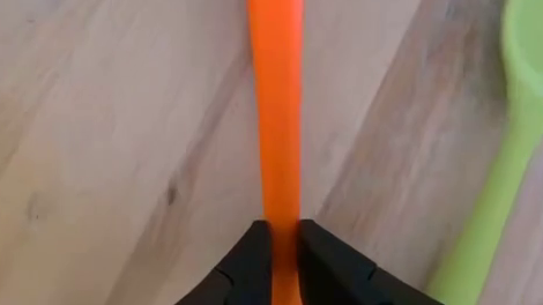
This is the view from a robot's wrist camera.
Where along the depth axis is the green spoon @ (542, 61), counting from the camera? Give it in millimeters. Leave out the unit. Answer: 123
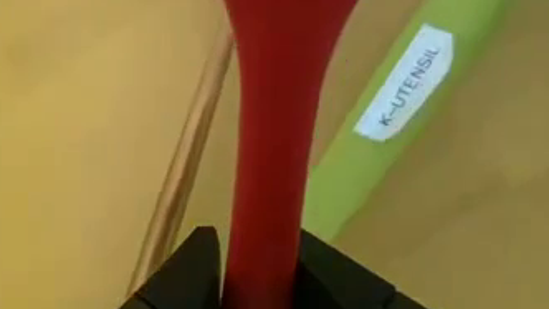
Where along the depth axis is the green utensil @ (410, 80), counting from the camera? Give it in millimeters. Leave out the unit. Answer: 136
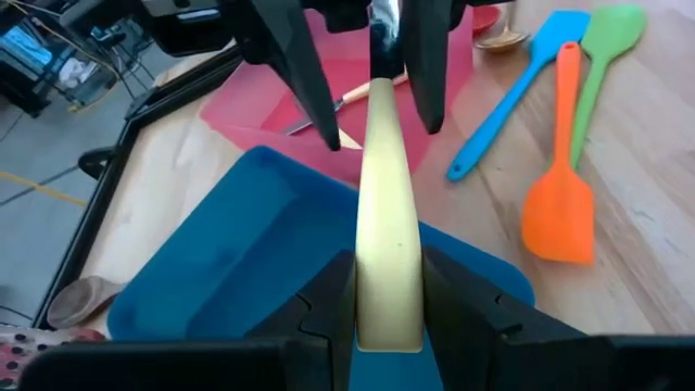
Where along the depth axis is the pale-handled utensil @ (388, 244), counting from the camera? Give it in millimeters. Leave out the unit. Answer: 100
